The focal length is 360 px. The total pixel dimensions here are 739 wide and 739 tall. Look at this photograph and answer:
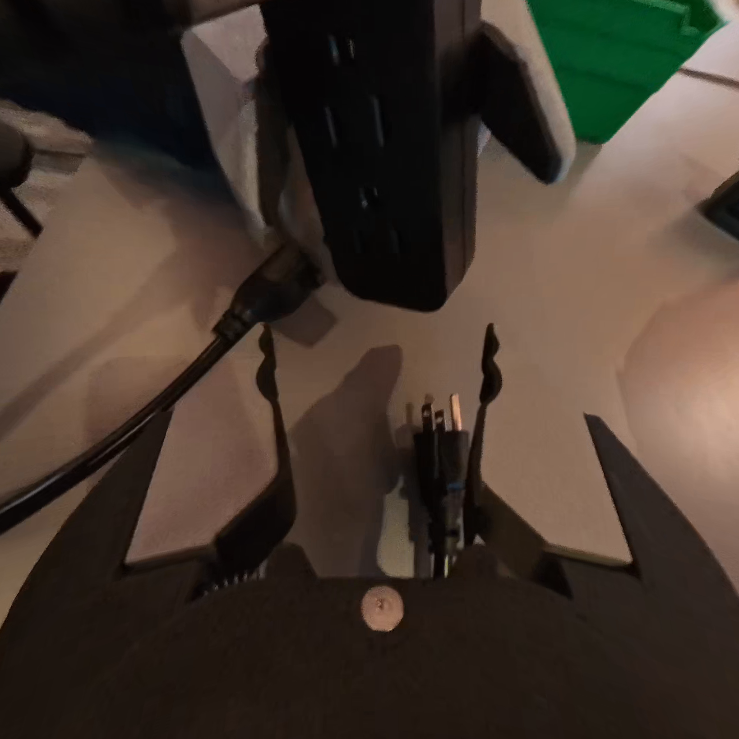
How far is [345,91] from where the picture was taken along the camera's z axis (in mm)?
72

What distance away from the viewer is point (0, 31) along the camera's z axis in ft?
0.123

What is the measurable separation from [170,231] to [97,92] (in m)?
0.079

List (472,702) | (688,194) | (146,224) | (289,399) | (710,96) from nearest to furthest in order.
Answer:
(472,702)
(289,399)
(146,224)
(688,194)
(710,96)

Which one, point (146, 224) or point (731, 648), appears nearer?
point (731, 648)

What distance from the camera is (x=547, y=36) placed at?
256mm

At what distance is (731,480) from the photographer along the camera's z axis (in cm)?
21.9

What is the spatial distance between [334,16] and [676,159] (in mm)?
448

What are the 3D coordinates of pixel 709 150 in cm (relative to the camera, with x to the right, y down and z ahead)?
(36.3, -23.5, 36.8)

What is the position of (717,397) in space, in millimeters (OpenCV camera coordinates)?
(238, 18, 242)

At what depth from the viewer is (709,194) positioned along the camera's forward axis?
0.335 meters

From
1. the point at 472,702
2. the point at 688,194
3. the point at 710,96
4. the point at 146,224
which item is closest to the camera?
the point at 472,702

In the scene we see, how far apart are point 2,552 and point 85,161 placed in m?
0.223

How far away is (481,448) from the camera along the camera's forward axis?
0.261 feet

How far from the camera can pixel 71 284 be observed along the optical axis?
0.656 ft

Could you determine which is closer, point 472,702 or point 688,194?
point 472,702

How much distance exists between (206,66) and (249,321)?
0.401 feet

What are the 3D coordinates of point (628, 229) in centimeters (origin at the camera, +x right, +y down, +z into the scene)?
(21.8, -11.9, 29.5)

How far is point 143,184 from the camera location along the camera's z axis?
9.19 inches

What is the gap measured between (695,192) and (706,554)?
16.70 inches

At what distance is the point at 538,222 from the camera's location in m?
0.280

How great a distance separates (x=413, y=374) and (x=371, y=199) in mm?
138

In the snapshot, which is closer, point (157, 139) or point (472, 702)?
point (472, 702)
